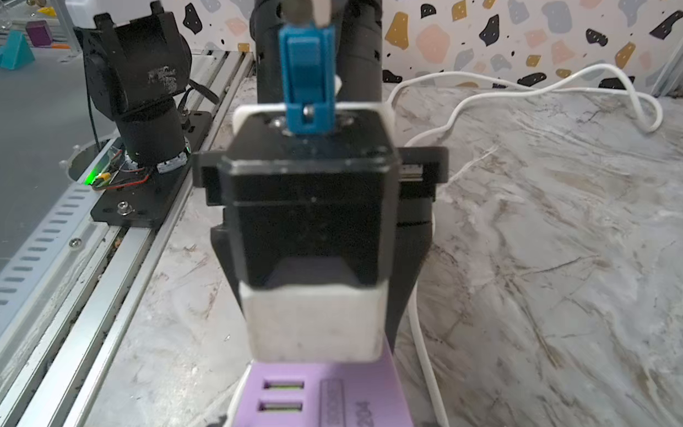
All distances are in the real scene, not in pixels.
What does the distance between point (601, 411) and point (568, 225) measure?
184mm

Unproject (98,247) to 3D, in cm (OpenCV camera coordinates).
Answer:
(-22.9, 3.0, 33.5)

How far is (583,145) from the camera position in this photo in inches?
19.86

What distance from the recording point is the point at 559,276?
0.343 m

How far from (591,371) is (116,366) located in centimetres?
35.2

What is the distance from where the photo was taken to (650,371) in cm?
28.4

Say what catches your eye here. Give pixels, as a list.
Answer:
- cord (525,95)

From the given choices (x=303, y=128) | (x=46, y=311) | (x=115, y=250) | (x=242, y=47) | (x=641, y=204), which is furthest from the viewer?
(x=242, y=47)

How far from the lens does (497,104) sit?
0.571m

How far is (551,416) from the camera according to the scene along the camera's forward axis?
0.835 ft

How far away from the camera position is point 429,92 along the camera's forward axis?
58.8 cm

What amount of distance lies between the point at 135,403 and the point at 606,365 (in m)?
0.344

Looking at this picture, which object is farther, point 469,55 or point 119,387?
point 469,55

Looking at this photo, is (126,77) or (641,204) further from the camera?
(641,204)

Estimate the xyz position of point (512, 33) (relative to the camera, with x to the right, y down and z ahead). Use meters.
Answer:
(0.281, -0.276, 0.641)

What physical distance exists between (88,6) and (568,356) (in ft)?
1.482

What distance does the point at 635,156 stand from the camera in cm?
49.1

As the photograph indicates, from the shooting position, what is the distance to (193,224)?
14.22 inches
